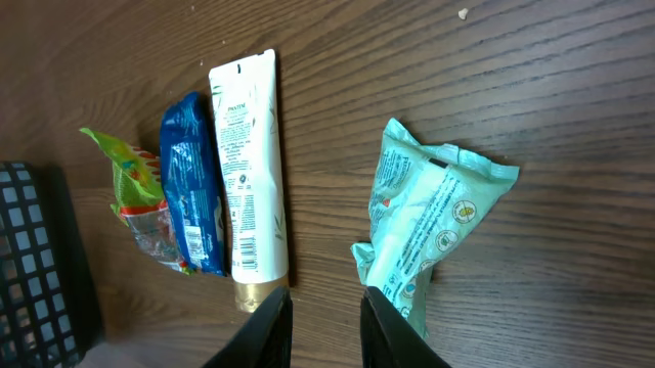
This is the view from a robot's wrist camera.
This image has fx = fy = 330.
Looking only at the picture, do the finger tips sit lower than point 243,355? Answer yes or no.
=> No.
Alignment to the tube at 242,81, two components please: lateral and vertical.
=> Adjust 71 mm to the left and 33 mm up.
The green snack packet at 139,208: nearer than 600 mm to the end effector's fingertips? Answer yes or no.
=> Yes.
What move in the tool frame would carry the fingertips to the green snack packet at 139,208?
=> The TCP reaches the green snack packet at 139,208 after a tool-frame translation of 188 mm to the left, 91 mm down and 220 mm forward.
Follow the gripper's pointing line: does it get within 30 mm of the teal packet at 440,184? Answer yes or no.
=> No.
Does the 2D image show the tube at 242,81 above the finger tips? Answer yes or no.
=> Yes.
